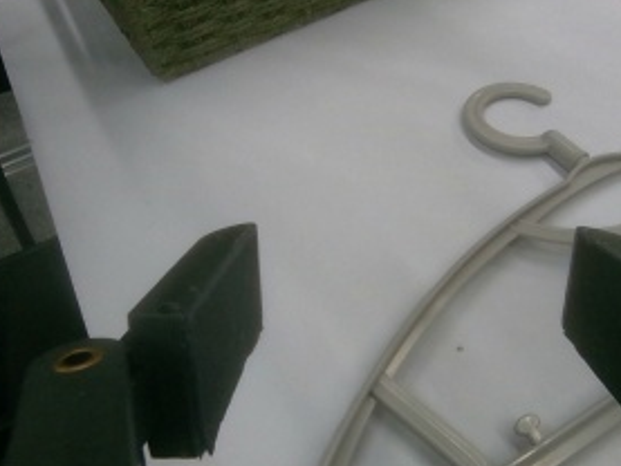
the spot at pixel (x=382, y=460) z distance from camera (cm):
18.4
the spot at pixel (x=476, y=296) depth (from camera) (cm):
21.7
greater camera distance (the spot at pixel (x=601, y=269), the spot at pixel (x=442, y=292)):
spot at pixel (x=442, y=292)
distance camera to the spot at pixel (x=196, y=323) (cm):
7.2
depth at the spot at pixel (x=577, y=160) (cm):
24.4
the spot at pixel (x=193, y=196) observed depth (cm):
27.6
